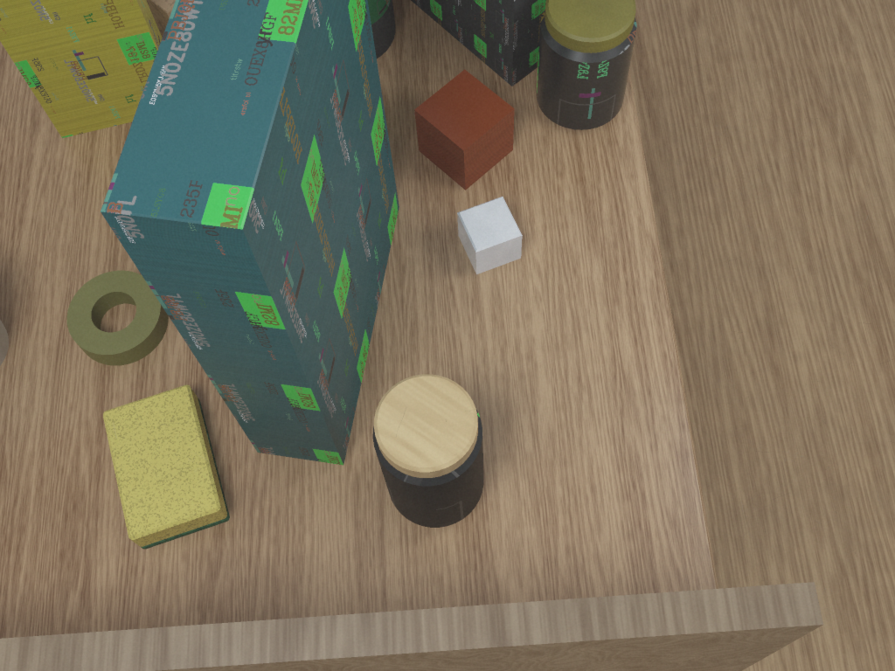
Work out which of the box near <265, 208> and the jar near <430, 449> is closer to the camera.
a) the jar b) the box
b) the box
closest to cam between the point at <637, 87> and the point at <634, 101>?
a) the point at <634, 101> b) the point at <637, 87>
a) the point at <634, 101>
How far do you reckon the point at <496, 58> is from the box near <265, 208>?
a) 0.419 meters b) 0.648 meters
a) 0.419 meters
